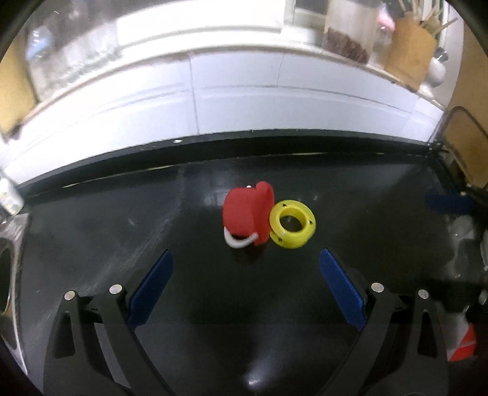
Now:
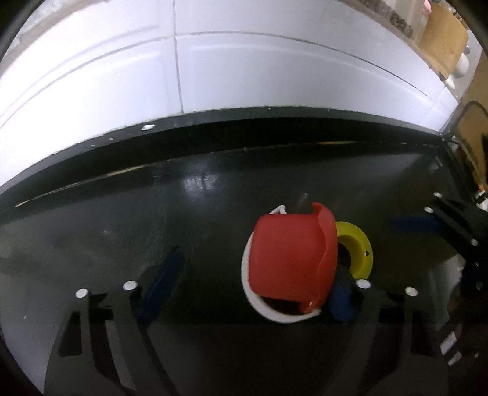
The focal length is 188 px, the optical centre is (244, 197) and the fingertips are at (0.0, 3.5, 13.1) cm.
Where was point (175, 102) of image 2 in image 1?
[193, 128]
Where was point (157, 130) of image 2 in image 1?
[182, 144]
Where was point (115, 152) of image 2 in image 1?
[155, 155]
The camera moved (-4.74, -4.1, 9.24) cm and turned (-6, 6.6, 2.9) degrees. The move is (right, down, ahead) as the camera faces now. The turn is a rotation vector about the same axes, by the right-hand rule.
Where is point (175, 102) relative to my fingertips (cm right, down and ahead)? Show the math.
In image 1: (193, 128)
Lens distortion: too large to triangulate
Estimated depth ≈ 13.7 cm
Right of the camera ≈ -5.9 cm
Down from the camera ≈ -8.1 cm
Offset = (right, down, depth) - fingertips = (-5.9, -8.1, 13.7) - (0.0, 3.5, 13.1) = (-5.9, -11.6, 0.6) cm
Is that point where the fingertips would close? no
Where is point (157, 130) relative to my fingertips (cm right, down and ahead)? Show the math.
In image 1: (182, 144)
Lens distortion: too large to triangulate
Estimated depth ≈ 14.0 cm
Right of the camera ≈ -7.4 cm
Down from the camera ≈ -5.7 cm
Offset = (right, down, depth) - fingertips = (-7.4, -5.7, 14.0) - (0.0, 3.5, 13.1) = (-7.4, -9.2, 0.9) cm
Is that point where the fingertips would close? no
